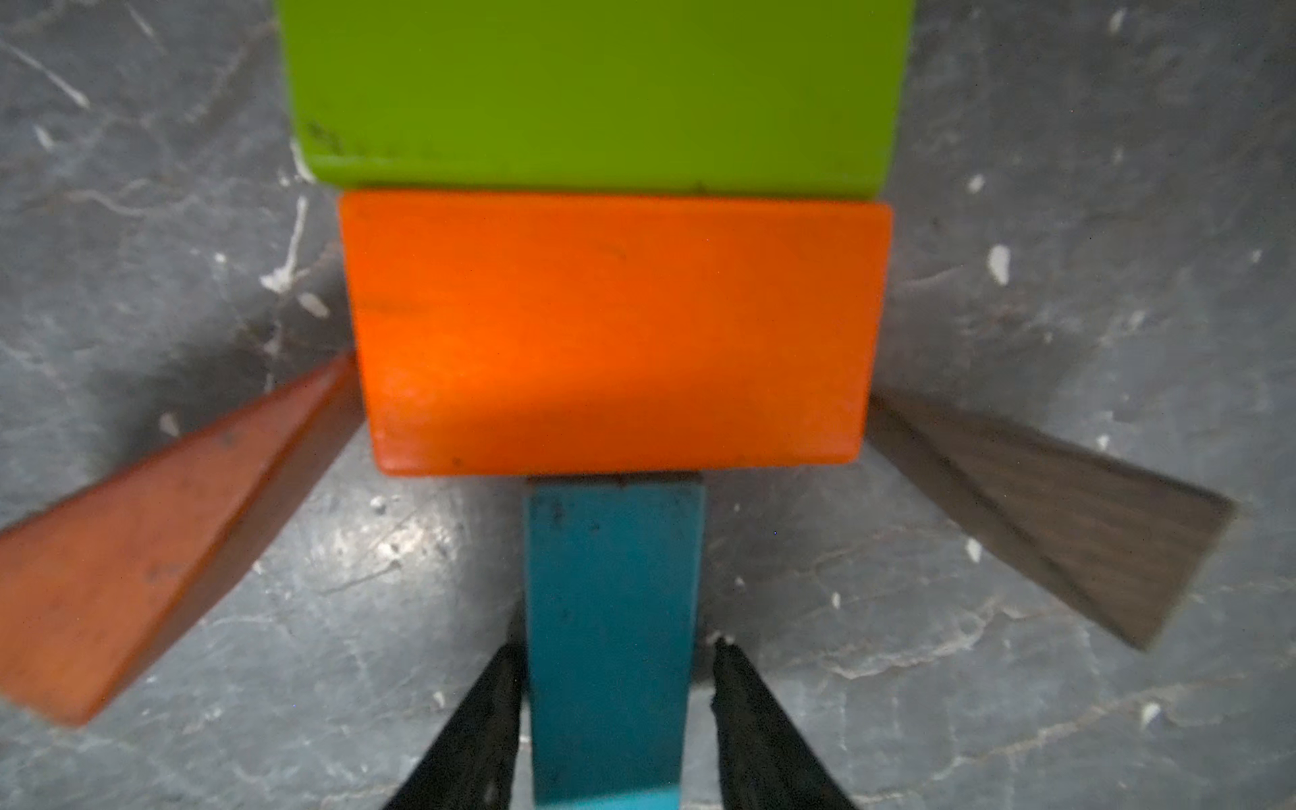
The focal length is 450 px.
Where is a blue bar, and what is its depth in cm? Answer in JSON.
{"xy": [610, 597], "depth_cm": 7.4}
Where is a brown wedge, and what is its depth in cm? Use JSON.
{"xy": [1066, 512], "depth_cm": 6.4}
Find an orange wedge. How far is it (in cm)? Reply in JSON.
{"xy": [141, 561], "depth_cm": 5.4}
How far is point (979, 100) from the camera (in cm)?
7.7
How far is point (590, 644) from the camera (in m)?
0.076
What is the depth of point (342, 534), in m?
0.084
